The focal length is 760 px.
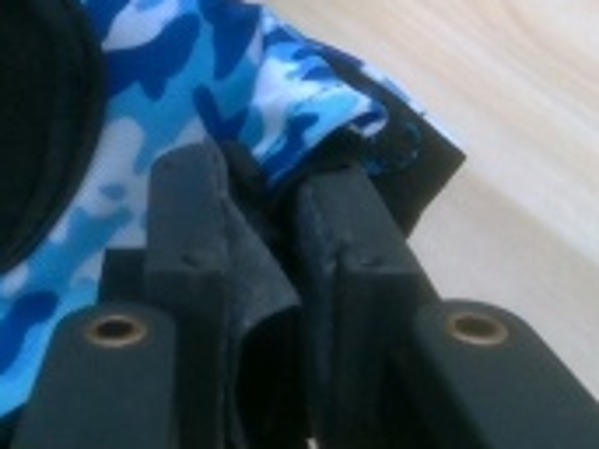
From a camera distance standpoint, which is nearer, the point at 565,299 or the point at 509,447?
the point at 509,447

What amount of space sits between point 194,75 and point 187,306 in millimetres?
36

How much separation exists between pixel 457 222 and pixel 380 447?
0.142 meters

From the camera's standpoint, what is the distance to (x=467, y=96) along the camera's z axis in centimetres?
23.4

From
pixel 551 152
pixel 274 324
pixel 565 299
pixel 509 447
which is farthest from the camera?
pixel 551 152

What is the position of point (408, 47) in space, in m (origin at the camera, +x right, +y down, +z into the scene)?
(0.033, -0.056, 0.244)

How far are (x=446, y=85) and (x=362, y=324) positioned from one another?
0.175m

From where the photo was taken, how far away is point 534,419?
0.059 meters

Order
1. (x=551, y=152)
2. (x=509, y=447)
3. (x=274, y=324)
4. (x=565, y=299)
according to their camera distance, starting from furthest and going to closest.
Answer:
1. (x=551, y=152)
2. (x=565, y=299)
3. (x=274, y=324)
4. (x=509, y=447)

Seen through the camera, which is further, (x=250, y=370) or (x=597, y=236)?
(x=597, y=236)

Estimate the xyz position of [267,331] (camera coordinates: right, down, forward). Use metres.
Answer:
(-0.004, 0.011, 0.081)

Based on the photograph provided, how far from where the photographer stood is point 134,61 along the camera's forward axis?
0.092m

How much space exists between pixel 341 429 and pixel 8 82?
0.058 m

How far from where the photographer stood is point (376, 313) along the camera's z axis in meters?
0.073

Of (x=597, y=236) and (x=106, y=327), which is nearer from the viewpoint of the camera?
(x=106, y=327)

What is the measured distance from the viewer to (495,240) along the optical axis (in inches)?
8.29

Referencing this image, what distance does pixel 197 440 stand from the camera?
0.070 m

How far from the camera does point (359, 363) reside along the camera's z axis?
7.5cm

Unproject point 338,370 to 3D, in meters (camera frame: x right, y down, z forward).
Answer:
(0.003, 0.014, 0.075)

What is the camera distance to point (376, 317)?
2.88 inches

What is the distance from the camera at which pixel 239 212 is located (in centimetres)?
8.9

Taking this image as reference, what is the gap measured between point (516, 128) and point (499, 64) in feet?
0.078
